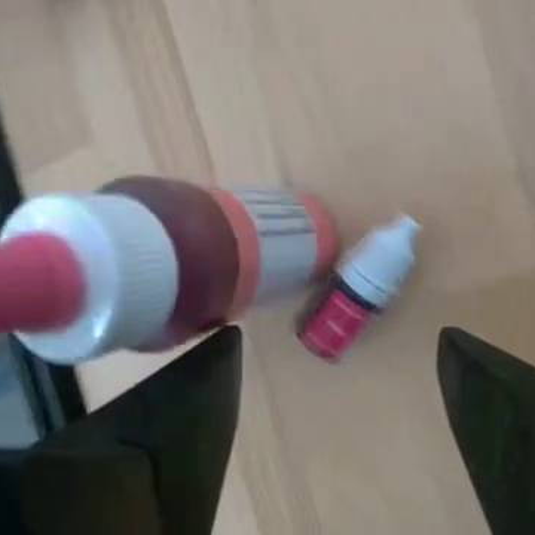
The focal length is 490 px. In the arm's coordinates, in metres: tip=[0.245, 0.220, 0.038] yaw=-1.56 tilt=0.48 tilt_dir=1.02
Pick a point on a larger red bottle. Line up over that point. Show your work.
Larger red bottle: pixel (124, 266)
Where the gripper would land: (397, 309)
Error right in the image ~ -0.022 m
Error up in the image ~ 0.022 m
Image right, in the arm's axes = (cos(yaw), sin(yaw)) = (cos(-1.56), sin(-1.56)) = (0.011, -1.000)
Image up, in the arm's axes = (-sin(yaw), cos(yaw)) = (1.000, 0.011)
Move = error right * image right + error up * image up = -0.022 * (0.011, -1.000) + 0.022 * (1.000, 0.011) = (0.022, 0.022) m
Goal = tip + move = (0.245, 0.220) + (0.022, 0.022) = (0.267, 0.242) m
Distance to move = sqrt(0.022**2 + 0.022**2) = 0.031 m
Already lined up (within 0.02 m)? 0.031 >= 0.02, so no
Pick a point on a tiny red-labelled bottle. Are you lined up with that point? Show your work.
Tiny red-labelled bottle: pixel (361, 287)
Where the gripper would land: (397, 309)
Error right in the image ~ -0.007 m
Error up in the image ~ 0.008 m
Image right, in the arm's axes = (cos(yaw), sin(yaw)) = (cos(-1.56), sin(-1.56)) = (0.011, -1.000)
Image up, in the arm's axes = (-sin(yaw), cos(yaw)) = (1.000, 0.011)
Move = error right * image right + error up * image up = -0.007 * (0.011, -1.000) + 0.008 * (1.000, 0.011) = (0.008, 0.007) m
Goal = tip + move = (0.245, 0.220) + (0.008, 0.007) = (0.253, 0.227) m
Distance to move = sqrt(0.008**2 + 0.007**2) = 0.011 m
Lined up (within 0.02 m)? 0.011 < 0.02, so yes
